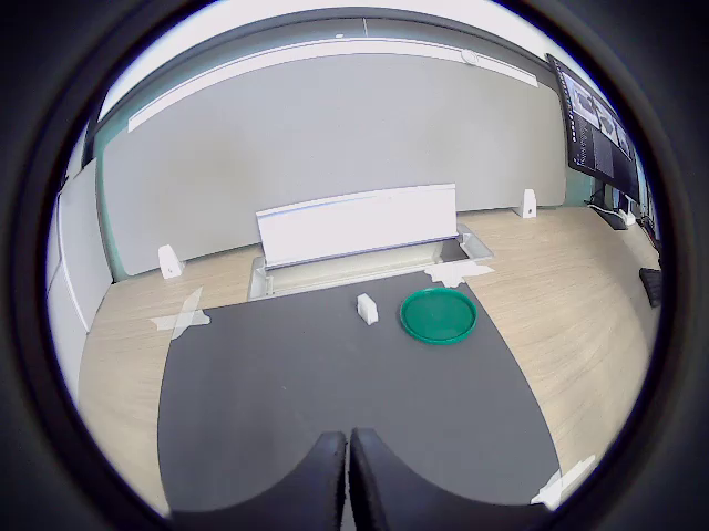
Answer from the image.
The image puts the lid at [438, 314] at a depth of 34 cm.
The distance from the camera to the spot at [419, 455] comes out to 20 cm.
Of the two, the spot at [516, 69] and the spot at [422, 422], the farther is the spot at [516, 69].
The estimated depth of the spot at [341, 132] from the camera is 40 cm.
